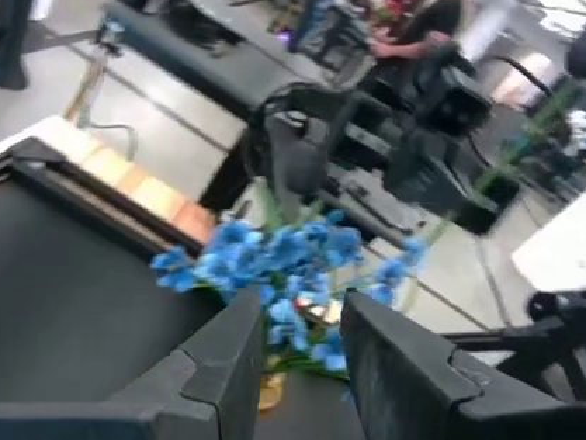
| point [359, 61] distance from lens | 3.743 metres |
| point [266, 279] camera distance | 0.343 metres |
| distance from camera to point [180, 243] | 0.667 metres |
